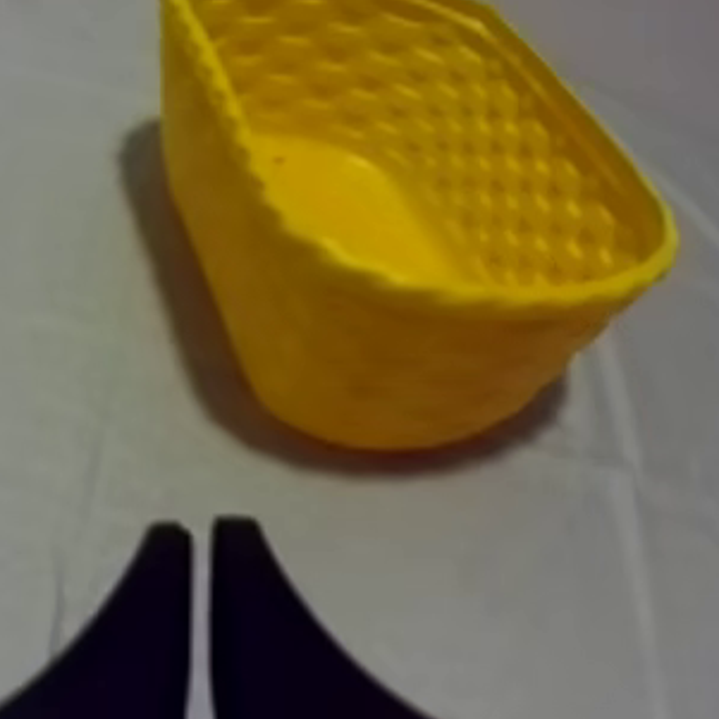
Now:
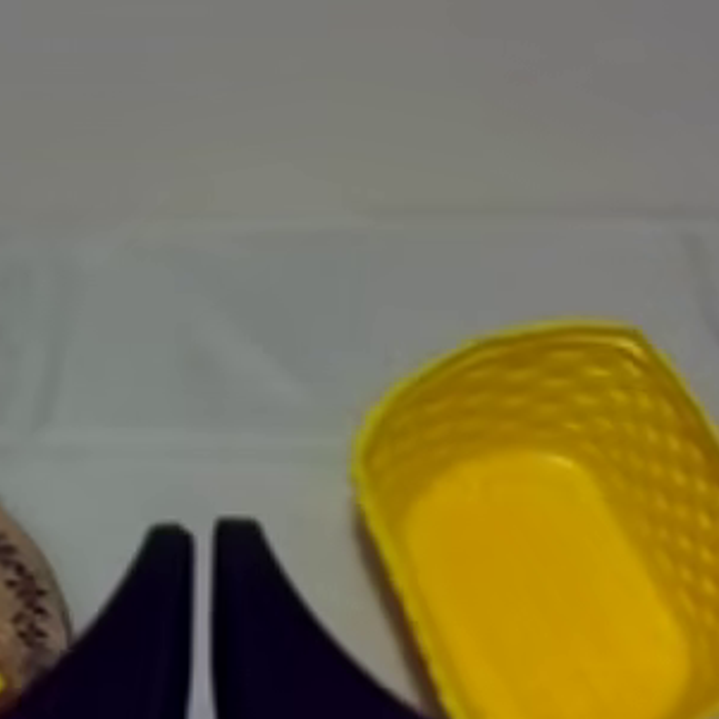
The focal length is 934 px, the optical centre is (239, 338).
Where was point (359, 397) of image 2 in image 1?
[149, 68]
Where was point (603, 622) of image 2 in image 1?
hidden
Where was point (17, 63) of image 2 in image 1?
out of view
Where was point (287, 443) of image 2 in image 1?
[60, 80]
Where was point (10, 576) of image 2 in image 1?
out of view
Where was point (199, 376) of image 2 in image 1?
out of view
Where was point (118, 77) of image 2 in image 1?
out of view
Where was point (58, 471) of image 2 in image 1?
out of view
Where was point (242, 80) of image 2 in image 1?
out of view
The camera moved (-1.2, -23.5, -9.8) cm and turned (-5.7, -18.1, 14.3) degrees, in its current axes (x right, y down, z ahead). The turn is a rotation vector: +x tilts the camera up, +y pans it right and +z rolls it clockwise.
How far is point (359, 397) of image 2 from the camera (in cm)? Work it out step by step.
Same point in image 1: (149, 68)
Lens distortion: too large to triangulate
Estimated depth ~ 57.2 cm
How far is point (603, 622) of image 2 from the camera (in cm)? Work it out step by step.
Same point in image 1: hidden, so can't triangulate
Estimated depth ~ 46.0 cm
